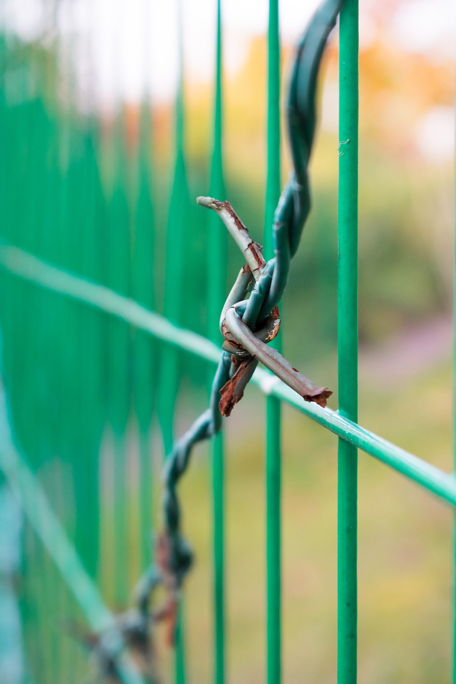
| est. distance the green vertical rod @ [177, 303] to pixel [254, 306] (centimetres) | 21.3 |
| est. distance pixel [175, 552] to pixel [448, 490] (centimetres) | 20.2 |
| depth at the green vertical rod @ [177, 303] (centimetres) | 60.4 |
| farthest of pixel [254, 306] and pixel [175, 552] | pixel [175, 552] |
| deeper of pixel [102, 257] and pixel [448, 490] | pixel [102, 257] |
